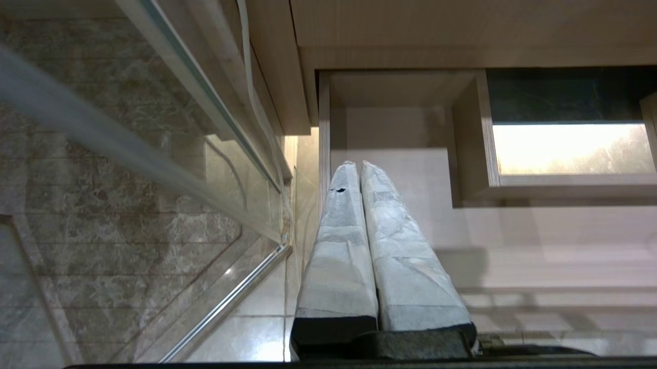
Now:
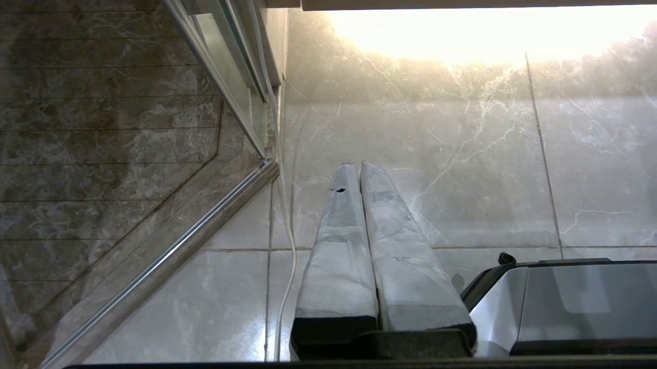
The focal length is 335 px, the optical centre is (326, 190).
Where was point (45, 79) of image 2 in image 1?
[97, 166]
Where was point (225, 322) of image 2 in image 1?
out of view
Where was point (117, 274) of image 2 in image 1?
[164, 338]
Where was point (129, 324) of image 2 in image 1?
out of view
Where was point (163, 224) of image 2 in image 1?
[200, 297]
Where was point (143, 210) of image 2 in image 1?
[182, 283]
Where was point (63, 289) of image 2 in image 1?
[120, 349]
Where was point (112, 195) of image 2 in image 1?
[156, 270]
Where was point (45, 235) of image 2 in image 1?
[104, 304]
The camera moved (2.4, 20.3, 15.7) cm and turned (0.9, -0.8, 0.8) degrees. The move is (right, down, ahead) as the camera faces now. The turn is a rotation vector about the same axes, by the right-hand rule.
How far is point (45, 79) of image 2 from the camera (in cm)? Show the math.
Match in image 1: (97, 166)
Lens distortion: small
Without the rotation = (97, 166) rotated by (-0.9, 0.8, -0.8) degrees = (104, 175)
Parallax in y = 175 - 79 = 96 px
Pixels from centre = 175 - 190 = -15 px
Depth = (focal length * move down - pixels from centre * move ahead) / parallax = (335 * 20.3 - (-15) * 15.7) / 96 = (6800.5 - (-235.5)) / 96 = 7036 / 96 = 73.3 cm
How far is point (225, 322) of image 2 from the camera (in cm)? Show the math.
Match in image 1: out of view, so can't triangulate
Depth ≈ 60.8 cm
